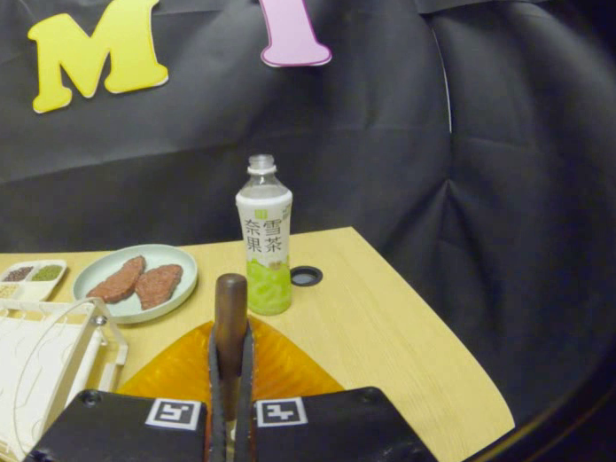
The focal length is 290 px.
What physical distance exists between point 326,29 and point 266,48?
0.541 ft

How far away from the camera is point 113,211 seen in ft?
1.754

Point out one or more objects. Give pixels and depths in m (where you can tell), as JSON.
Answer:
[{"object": "pale green dish", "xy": [133, 311]}, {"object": "pale wooden table", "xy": [383, 335], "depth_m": 0.316}, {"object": "spoon", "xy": [230, 313], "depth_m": 0.111}, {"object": "green tea bottle", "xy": [264, 238], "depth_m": 0.293}, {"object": "white sectioned condiment tray", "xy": [28, 279], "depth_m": 0.322}]

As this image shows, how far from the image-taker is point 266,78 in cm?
52.0

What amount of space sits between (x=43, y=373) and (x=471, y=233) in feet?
2.999

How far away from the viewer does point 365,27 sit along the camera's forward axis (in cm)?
52.4

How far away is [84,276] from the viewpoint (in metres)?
0.351

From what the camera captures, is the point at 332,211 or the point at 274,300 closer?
the point at 274,300

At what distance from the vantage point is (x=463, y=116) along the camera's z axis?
0.620 meters

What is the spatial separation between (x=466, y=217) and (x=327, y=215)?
1.313ft

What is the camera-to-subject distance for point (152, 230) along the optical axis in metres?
0.584

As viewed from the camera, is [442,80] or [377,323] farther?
[442,80]

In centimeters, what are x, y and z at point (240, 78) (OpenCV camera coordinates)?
(-12.2, -36.4, 50.4)

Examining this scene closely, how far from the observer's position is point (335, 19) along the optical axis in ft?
1.626

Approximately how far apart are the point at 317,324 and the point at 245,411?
0.274 m

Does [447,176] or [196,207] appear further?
[447,176]

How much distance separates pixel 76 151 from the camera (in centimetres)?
44.9

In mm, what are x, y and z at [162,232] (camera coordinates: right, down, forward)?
(-330, 8, 595)
